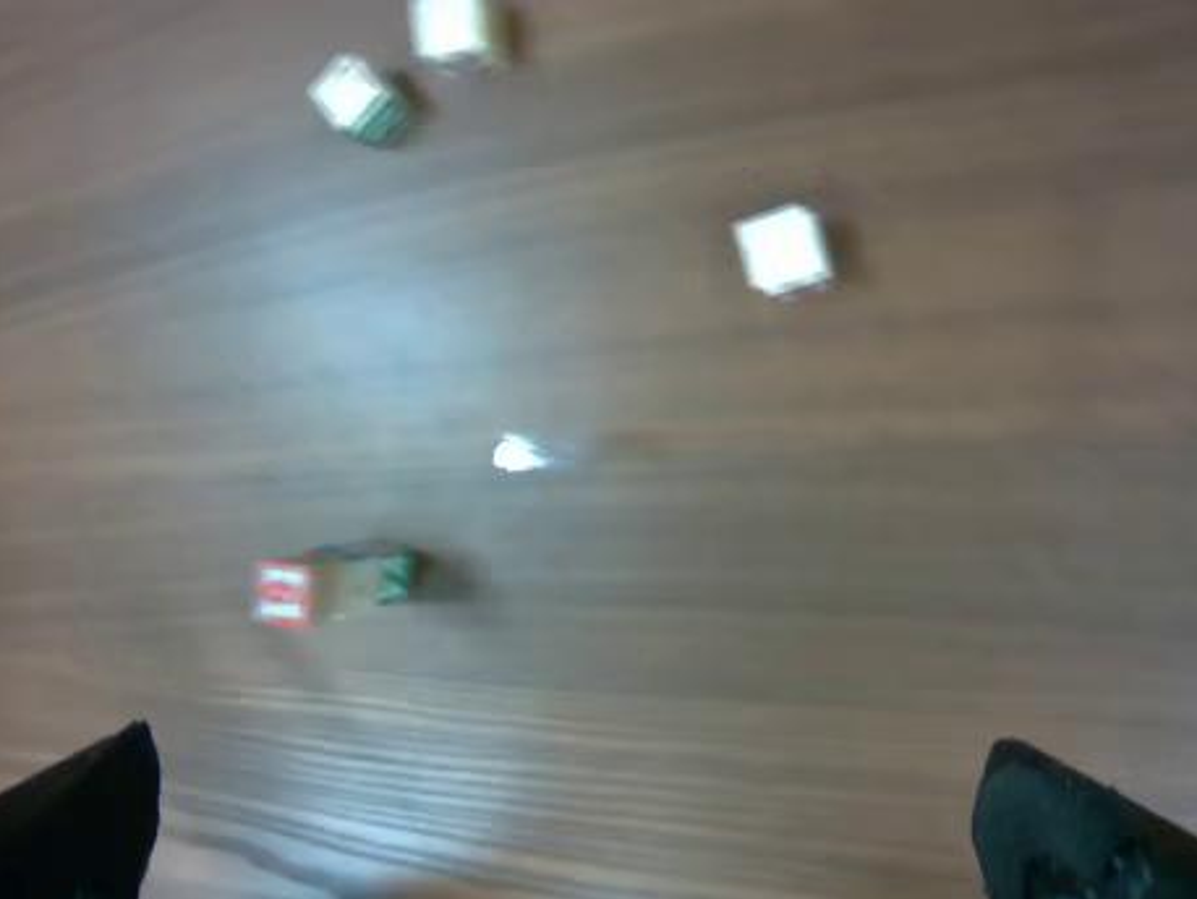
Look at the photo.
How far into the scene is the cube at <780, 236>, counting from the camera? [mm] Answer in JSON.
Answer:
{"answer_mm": 376}
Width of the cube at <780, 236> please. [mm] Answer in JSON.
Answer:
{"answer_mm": 36}
